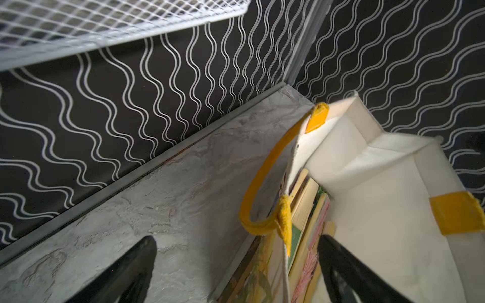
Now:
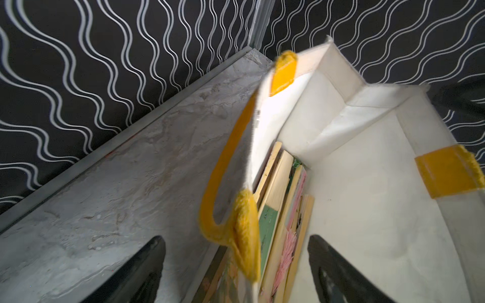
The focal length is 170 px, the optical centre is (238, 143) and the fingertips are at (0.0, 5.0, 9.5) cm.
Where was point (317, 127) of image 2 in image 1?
[342, 161]
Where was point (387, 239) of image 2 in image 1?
[402, 269]
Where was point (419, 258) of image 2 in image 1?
[429, 288]
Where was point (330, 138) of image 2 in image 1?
[354, 172]
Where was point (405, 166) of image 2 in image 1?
[419, 204]
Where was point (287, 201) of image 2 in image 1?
[310, 224]
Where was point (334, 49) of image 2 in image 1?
[359, 102]
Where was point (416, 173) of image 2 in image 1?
[430, 212]
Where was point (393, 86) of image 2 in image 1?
[409, 136]
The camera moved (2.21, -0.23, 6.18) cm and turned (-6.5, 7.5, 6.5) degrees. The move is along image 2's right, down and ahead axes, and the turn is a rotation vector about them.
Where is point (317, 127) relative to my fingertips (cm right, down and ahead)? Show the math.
Match in image 1: (342, 161)
Lens distortion: small
Without the rotation = (342, 161) rotated by (6.5, -7.5, -6.5) degrees = (314, 131)
Shift in y = 131 - 127 = 4 px, too small to triangulate
Estimated depth ~ 26.5 cm
Right of the camera ~ 12.3 cm
Down from the camera ~ -2.3 cm
Offset = (right, down, depth) - fingertips = (12.3, -2.3, 26.5) - (0.0, 5.0, 9.5) = (12.3, -7.3, 17.0) cm
Between the fingers? no
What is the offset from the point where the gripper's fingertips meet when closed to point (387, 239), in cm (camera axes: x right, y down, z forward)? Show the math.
Match in image 1: (402, 269)
Lens distortion: small, but non-square pixels can throw off triangulation
Estimated depth ~ 19.2 cm
Right of the camera ~ 16.8 cm
Down from the camera ~ 10.3 cm
Offset = (right, down, depth) - fingertips = (16.8, 10.3, 19.2) - (0.0, 5.0, 9.5) = (16.8, 5.3, 9.7) cm
Between the fingers? no
